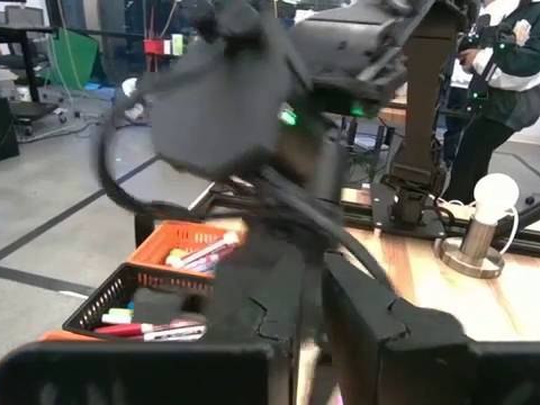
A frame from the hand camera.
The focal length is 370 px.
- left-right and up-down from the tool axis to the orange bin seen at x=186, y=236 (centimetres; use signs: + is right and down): [-14.8, 16.8]
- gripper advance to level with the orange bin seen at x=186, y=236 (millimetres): 386
